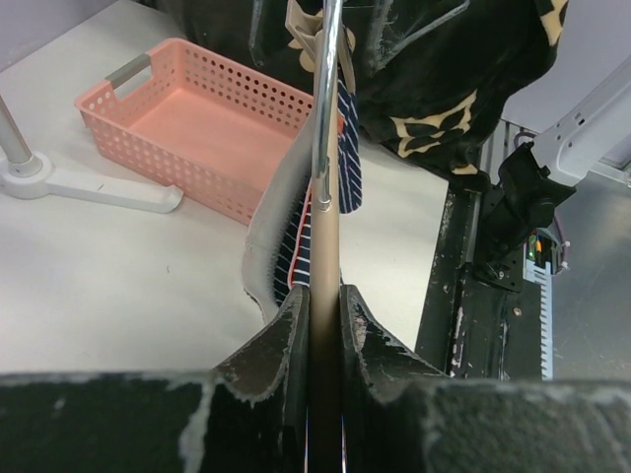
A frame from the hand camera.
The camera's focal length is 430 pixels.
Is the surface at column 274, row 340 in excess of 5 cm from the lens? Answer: yep
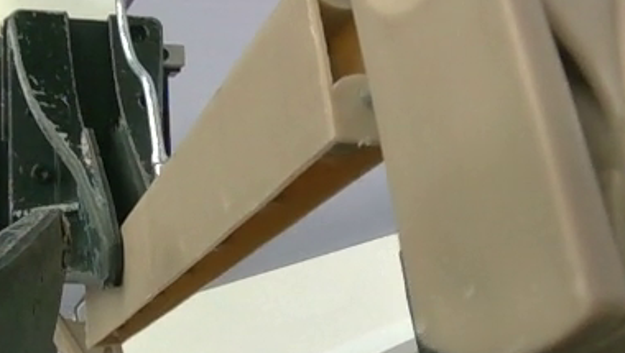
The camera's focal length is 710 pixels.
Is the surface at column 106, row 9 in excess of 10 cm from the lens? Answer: yep
